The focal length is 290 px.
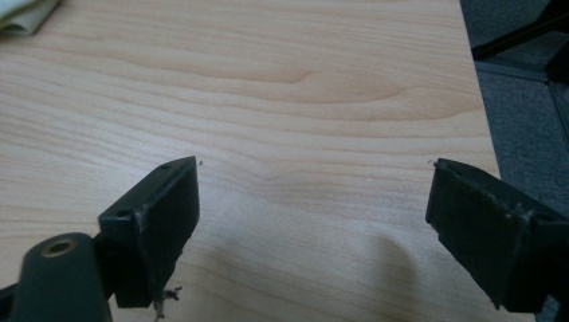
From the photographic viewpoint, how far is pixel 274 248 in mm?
111

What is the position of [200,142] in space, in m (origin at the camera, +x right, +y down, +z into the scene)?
(-0.039, -0.008, 0.138)

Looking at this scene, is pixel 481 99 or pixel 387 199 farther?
pixel 481 99

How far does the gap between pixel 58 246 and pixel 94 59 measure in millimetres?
149

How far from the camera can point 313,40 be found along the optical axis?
7.31 inches

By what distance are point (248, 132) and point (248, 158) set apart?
16 millimetres

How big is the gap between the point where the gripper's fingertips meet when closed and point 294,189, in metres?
0.01

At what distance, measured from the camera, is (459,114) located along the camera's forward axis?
0.15m

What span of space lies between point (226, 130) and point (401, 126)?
0.09 meters

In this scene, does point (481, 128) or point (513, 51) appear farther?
point (513, 51)

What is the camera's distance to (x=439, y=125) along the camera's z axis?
0.15 m

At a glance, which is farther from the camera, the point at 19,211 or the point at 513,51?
the point at 513,51

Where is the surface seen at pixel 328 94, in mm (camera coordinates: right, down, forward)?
(24, -36, 159)

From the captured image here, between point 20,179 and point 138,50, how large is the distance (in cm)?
9.5

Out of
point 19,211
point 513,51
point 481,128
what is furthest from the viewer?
point 513,51

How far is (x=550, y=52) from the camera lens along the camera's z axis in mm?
1172

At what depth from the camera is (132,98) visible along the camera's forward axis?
0.504 feet

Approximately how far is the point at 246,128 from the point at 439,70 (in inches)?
4.73

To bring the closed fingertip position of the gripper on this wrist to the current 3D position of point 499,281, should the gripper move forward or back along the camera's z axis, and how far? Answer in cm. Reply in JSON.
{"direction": "back", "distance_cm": 4.6}

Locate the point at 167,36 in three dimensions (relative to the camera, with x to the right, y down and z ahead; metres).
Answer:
(-0.075, -0.079, 0.185)

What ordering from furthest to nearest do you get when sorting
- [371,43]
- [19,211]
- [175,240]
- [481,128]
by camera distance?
[371,43] → [481,128] → [19,211] → [175,240]

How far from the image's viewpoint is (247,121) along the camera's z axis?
14.6 centimetres

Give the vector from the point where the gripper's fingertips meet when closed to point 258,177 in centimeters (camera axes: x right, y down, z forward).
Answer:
(-2.0, 0.1, 1.6)

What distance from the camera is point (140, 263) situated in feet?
0.21

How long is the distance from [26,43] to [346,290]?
9.06 inches

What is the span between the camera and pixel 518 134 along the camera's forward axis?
945 millimetres

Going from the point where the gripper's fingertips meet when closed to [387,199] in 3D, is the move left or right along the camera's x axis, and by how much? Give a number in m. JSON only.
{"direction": "right", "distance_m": 0.035}
